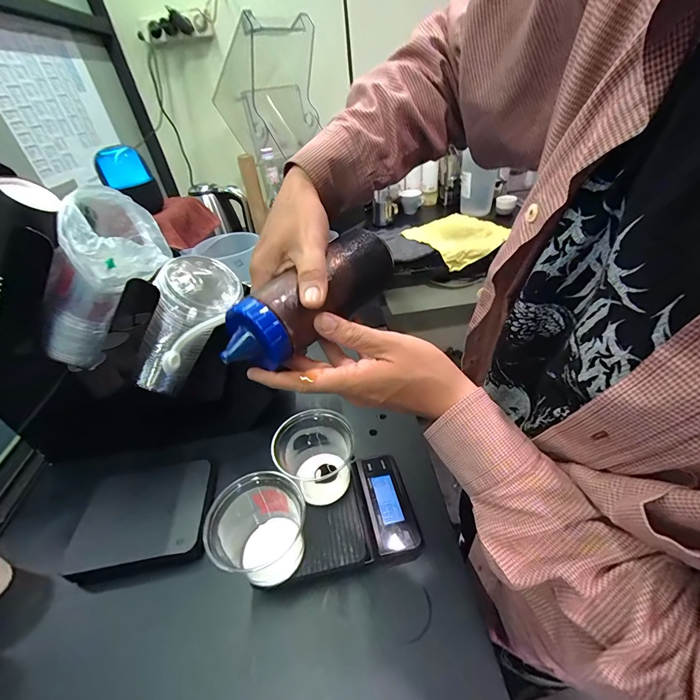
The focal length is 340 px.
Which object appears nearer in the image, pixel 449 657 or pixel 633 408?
pixel 633 408

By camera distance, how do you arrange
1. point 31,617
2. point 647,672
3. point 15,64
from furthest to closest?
1. point 15,64
2. point 31,617
3. point 647,672

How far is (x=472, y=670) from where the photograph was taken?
32.0 centimetres

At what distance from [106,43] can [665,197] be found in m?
1.351

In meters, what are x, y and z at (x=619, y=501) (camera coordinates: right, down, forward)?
(0.150, 0.084, 0.191)

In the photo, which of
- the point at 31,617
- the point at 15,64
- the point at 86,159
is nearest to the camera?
the point at 31,617

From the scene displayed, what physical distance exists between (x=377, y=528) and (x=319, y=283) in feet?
1.010

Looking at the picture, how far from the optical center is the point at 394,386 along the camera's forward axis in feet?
0.880

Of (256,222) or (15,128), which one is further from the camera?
(256,222)

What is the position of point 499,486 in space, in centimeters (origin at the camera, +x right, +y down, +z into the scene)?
(10.7, 9.7, 24.6)

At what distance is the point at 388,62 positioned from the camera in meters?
0.347

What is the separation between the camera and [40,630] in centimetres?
37.9

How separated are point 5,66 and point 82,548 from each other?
2.712ft

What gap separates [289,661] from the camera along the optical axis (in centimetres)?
34.1

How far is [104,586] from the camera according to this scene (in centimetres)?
40.6

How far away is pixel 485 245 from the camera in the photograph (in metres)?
1.054

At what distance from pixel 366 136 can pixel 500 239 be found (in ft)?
2.817

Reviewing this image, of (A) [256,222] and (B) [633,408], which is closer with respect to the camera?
(B) [633,408]

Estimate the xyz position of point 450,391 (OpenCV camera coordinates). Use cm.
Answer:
(7.8, 3.2, 26.7)

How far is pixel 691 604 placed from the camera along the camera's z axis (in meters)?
0.197

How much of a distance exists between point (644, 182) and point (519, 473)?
0.185 m

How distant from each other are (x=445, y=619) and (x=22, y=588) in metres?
0.488

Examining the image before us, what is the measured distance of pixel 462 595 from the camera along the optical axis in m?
0.365
